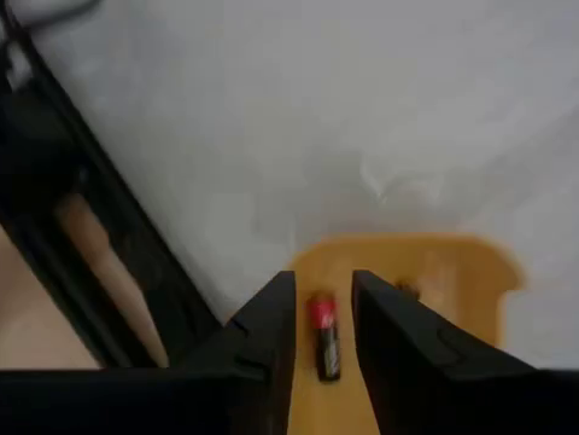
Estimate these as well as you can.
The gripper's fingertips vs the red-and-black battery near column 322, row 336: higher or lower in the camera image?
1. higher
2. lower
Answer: 1
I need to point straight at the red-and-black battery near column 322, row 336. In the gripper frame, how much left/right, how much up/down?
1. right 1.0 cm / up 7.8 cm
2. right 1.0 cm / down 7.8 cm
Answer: 2
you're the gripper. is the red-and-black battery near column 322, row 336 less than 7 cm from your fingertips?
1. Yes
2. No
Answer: 2
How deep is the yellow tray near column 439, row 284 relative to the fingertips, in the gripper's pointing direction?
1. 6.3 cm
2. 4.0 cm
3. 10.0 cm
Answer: 3
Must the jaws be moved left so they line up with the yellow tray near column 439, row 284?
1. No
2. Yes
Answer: 1
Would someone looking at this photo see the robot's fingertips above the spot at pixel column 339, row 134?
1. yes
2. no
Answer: 2
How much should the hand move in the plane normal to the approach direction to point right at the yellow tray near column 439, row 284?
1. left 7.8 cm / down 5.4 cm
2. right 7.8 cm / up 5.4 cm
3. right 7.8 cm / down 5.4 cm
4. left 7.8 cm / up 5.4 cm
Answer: 3
